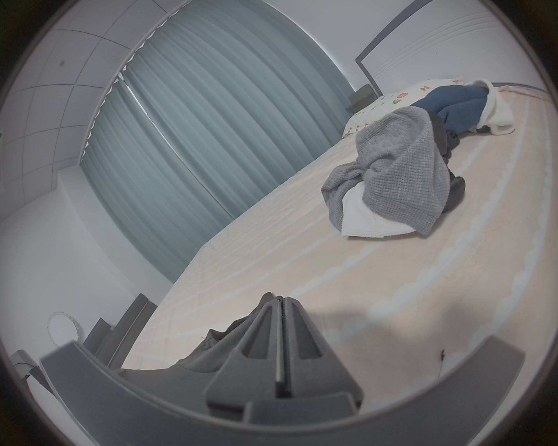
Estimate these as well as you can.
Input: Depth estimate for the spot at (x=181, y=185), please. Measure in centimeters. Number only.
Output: 141.1
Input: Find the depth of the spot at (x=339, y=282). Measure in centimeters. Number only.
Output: 17.0
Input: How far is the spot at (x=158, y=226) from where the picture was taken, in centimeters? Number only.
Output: 162.4
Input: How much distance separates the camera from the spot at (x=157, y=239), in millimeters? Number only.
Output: 1702
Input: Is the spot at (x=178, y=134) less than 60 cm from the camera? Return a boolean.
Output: false
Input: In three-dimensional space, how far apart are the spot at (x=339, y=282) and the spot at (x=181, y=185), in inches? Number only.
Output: 68.1
